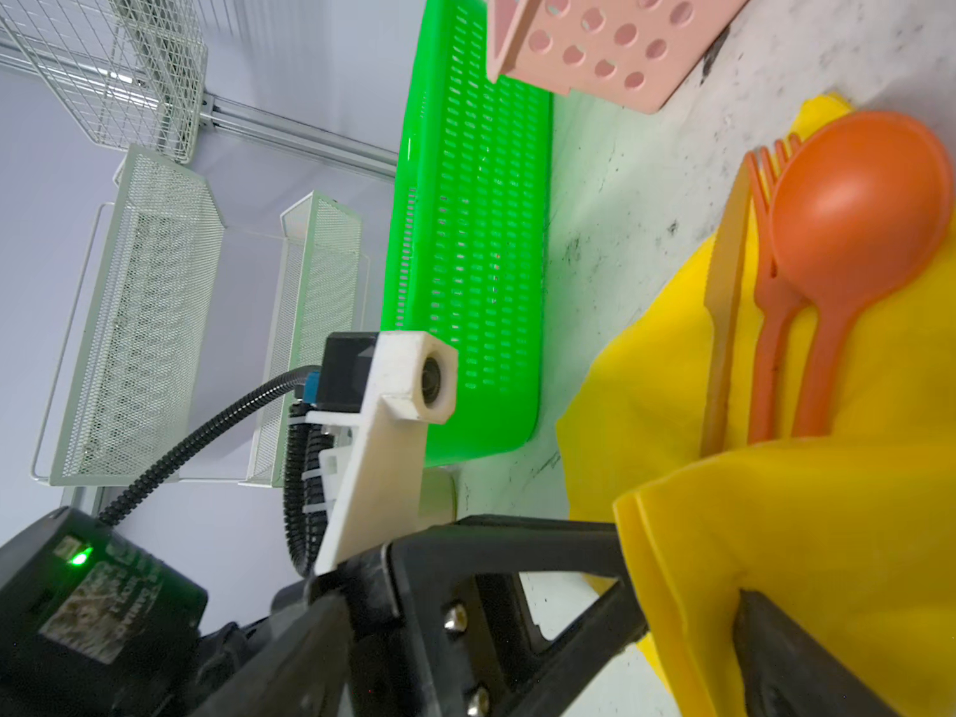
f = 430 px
Mirror this picture across its vertical midline: is the orange spoon at (x=862, y=208) now right or left of centre?
[A] right [B] left
Answer: B
Suppose the image were accidentally flipped top-to-bottom. On which side of centre would the fork at (x=777, y=298) then be, left or right?
[A] right [B] left
Answer: A
